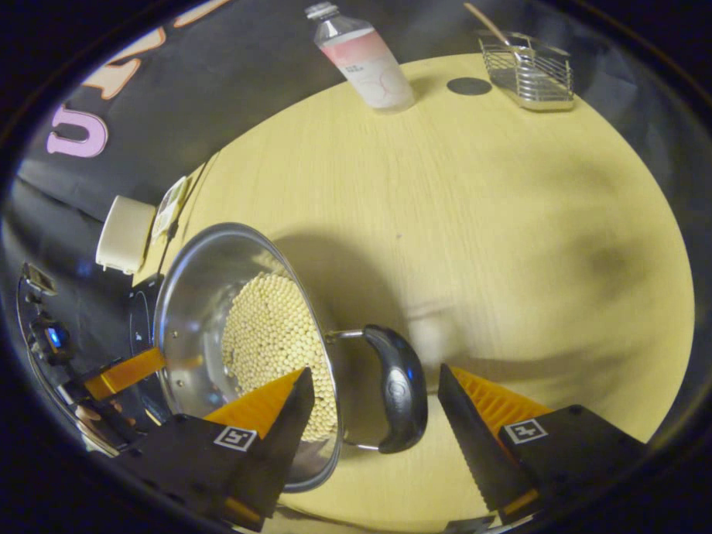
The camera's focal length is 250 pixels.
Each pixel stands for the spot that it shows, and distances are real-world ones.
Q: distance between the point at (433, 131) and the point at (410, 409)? Approximately 26.6cm
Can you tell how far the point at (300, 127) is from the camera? Approximately 32.4cm
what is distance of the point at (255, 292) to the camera Approximately 25.9cm
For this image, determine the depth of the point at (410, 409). Approximately 9.3cm
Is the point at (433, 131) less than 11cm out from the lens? No
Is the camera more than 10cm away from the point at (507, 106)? Yes
